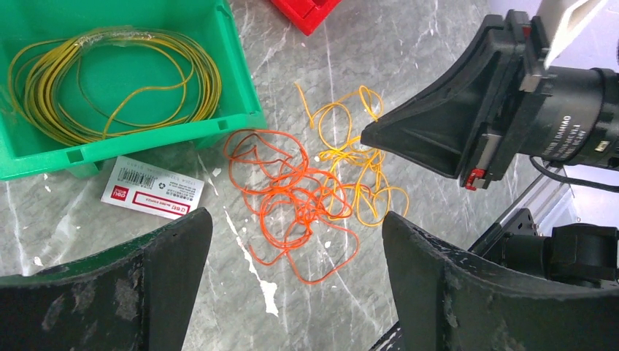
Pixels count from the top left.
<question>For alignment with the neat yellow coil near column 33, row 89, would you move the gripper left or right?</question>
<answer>Left.</answer>
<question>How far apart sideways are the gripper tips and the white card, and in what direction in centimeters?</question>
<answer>Left by 12.3 cm.</answer>
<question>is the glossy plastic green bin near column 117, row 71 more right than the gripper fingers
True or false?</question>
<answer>False.</answer>
